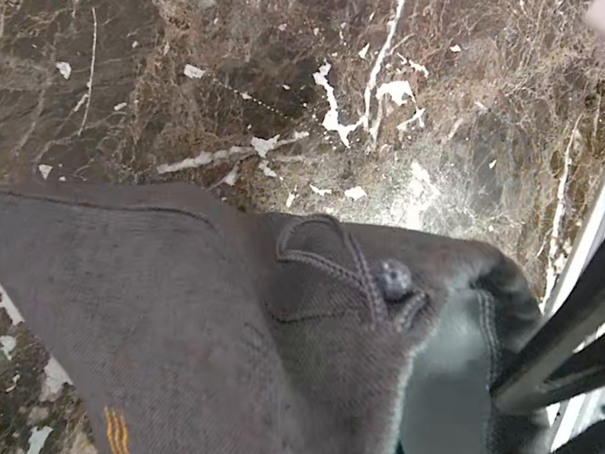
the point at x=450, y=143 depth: 36.9 centimetres.
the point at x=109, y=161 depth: 30.5 centimetres.
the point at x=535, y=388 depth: 15.6 centimetres.
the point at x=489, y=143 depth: 37.9 centimetres.
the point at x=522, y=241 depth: 38.8 centimetres.
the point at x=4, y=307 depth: 29.1 centimetres.
